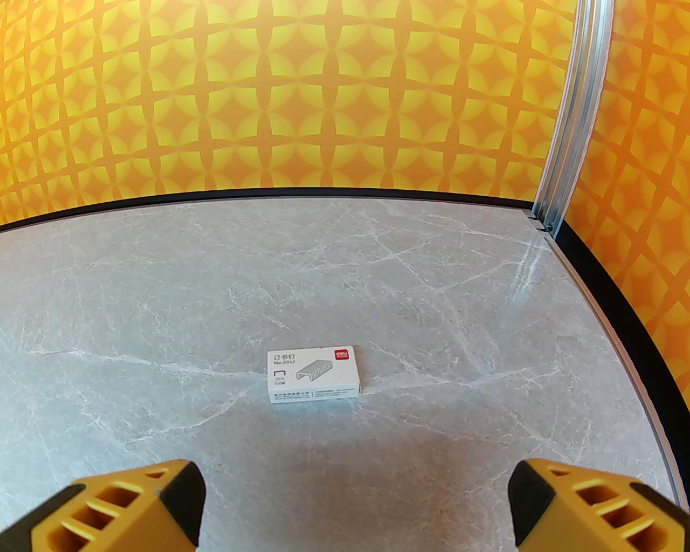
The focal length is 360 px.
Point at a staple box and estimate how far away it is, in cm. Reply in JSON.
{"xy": [314, 374], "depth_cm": 21.3}
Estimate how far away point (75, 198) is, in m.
0.406
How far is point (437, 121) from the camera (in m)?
0.389
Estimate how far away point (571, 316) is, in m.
0.281
